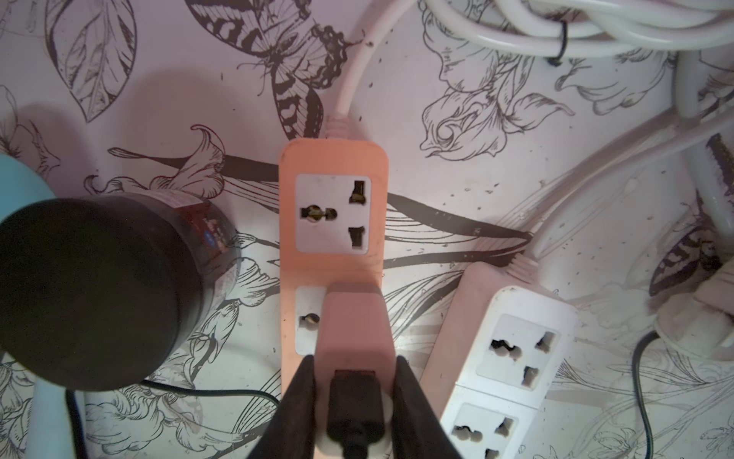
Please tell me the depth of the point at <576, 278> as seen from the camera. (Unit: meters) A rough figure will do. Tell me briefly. Looking through the camera, the point at <576, 278> is about 0.16 m away.
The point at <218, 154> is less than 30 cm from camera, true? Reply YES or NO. YES
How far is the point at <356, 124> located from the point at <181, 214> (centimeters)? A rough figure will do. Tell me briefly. The point at <356, 124> and the point at <181, 214> are 9 cm apart.
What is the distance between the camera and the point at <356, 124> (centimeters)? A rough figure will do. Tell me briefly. Looking through the camera, the point at <356, 124> is about 14 cm away.
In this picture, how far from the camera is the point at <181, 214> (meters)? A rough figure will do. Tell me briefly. The distance from the camera to the point at <181, 214> is 0.11 m.
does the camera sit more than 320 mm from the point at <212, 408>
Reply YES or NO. NO
